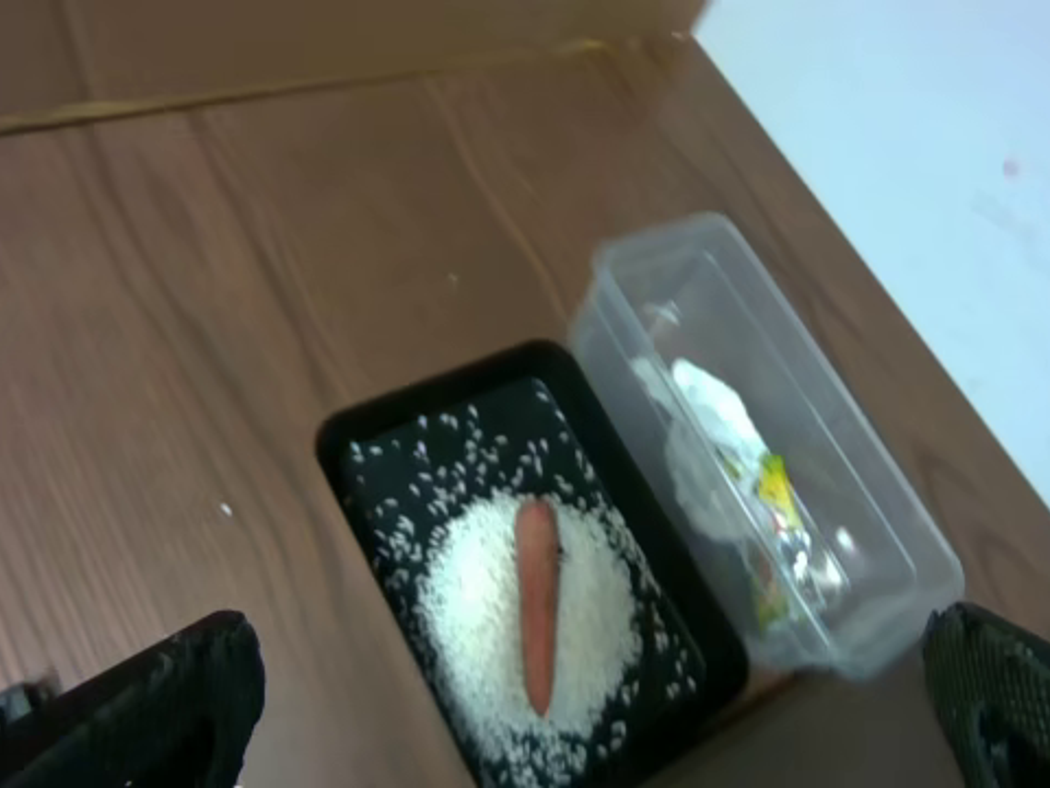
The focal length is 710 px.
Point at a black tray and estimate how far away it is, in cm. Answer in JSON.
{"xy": [377, 438], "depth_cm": 47.1}
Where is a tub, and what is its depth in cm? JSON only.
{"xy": [845, 473], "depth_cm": 52.5}
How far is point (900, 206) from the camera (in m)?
0.683
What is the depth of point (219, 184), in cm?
51.5
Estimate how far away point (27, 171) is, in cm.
47.0
